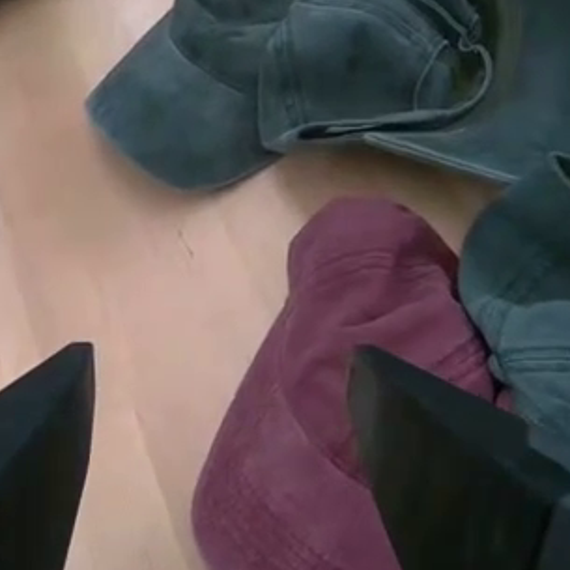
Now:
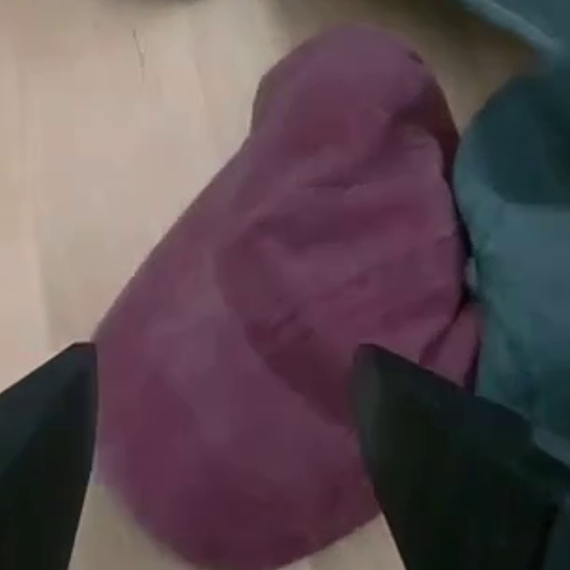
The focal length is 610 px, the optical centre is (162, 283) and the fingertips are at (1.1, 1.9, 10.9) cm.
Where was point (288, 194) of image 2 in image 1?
[330, 333]
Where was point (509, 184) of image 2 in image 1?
[509, 290]
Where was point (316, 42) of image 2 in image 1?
[324, 211]
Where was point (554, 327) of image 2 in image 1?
out of view
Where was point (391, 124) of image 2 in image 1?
[397, 261]
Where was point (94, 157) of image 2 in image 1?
[167, 336]
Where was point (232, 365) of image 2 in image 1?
[322, 485]
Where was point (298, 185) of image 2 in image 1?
[336, 325]
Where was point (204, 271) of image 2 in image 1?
[278, 409]
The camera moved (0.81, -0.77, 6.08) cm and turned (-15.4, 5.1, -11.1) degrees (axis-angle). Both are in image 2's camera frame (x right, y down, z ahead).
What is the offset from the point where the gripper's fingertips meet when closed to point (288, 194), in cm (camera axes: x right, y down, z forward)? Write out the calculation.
Match in image 1: (330, 333)
Lens distortion: small, but the point shifts too little to triangulate reliably
Depth by eye: about 22.1 cm
Right of the camera = (x - centre x) * depth / focal length = (288 - 162) * 22.1 / 610 = 4.6 cm
Down from the camera = (y - centre y) * depth / focal length = (194 - 283) * 22.1 / 610 = -3.2 cm
From the fingertips = (right, down, depth) - fingertips = (4.6, -3.2, 22.1) - (1.1, 1.9, 10.9) = (3.5, -5.1, 11.2) cm
Would the fingertips close on that exact spot? no
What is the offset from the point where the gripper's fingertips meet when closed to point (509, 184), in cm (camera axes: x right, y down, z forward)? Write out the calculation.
Match in image 1: (509, 290)
Lens distortion: small
With the camera's turn undone = (509, 290) rotated by (15.4, -5.1, 11.1) degrees = (454, 188)
Disparity in x = 454 - 509 = -55 px
Pixels from centre = 454 - 162 = 292 px
Depth = (focal length * move right - pixels from centre * move ahead) / disparity = (610 * 0.81 - 292 * 6.08) / (-55) = (494.1 - 1775.36) / (-55) = -1281.26 / (-55) = 23.3 cm
Right of the camera: about 13.4 cm
Down from the camera: about -3.9 cm
From the fingertips = (right, down, depth) - fingertips = (13.4, -3.9, 23.3) - (1.1, 1.9, 10.9) = (12.3, -5.8, 12.4) cm
Would the fingertips close on that exact spot? no
